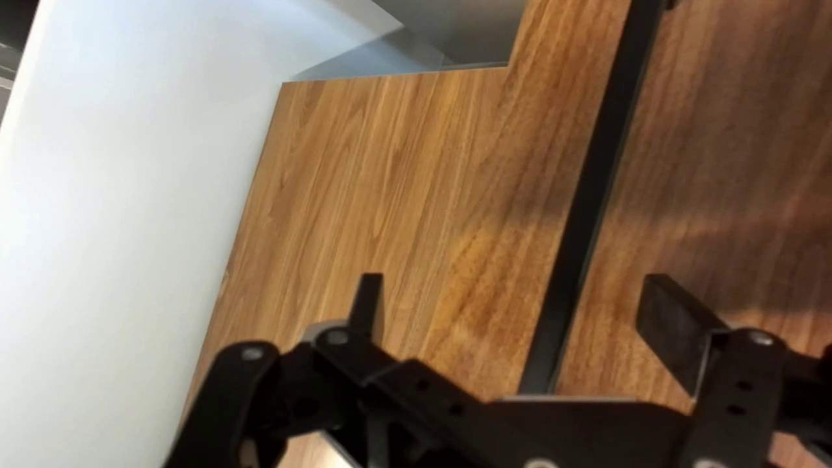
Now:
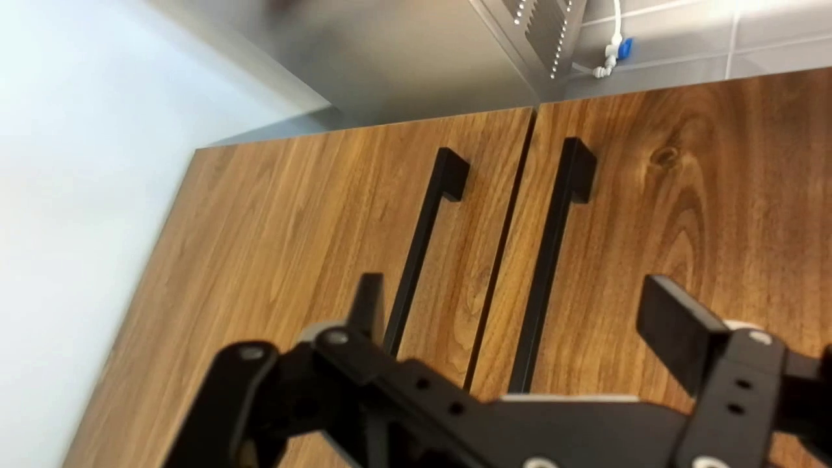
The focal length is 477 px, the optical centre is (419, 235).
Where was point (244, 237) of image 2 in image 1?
[342, 175]
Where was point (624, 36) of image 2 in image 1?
out of view
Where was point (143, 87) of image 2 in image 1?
[231, 21]
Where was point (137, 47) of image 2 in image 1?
out of view
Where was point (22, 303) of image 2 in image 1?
[152, 230]
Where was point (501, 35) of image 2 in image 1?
out of view
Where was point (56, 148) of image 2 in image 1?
[163, 88]
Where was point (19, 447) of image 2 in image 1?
[163, 348]
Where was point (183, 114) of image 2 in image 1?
[268, 47]
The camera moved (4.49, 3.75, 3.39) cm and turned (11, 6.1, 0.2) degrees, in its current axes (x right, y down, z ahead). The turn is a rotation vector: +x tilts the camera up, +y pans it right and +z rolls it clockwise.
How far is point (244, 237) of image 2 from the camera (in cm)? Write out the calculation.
Match in image 1: (342, 175)
Lens distortion: small
With the camera's turn undone = (342, 175) rotated by (-11, -6.1, -0.2) degrees = (289, 267)
Disparity in x = 289 - 244 = 45 px
Pixels from centre = 289 - 419 = -130 px
Depth = (focal length × move right - pixels from centre × move ahead) / disparity = (477 × 4.49 - (-130) × 3.39) / 45 = (2141.73 - (-440.7)) / 45 = 2582.43 / 45 = 57.4 cm
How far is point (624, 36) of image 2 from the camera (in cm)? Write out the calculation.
Match in image 1: out of view, so can't triangulate
Estimated depth ≈ 78.5 cm
